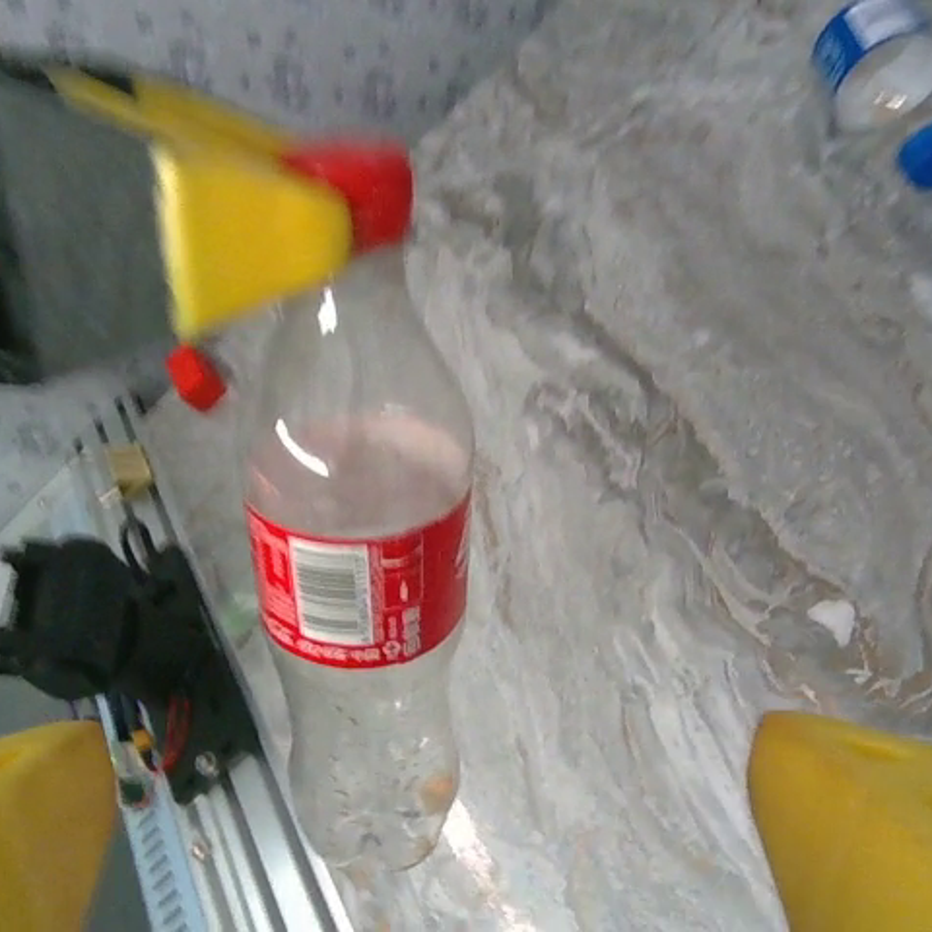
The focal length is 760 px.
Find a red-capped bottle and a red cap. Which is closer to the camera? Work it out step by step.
Red-capped bottle: pixel (358, 437), depth ≈ 18.4 cm
Red cap: pixel (199, 383), depth ≈ 64.6 cm
Comparison: 18.4 < 64.6
Closer: red-capped bottle
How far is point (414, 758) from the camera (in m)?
0.244
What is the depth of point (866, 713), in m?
0.329
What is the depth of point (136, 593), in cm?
49.9
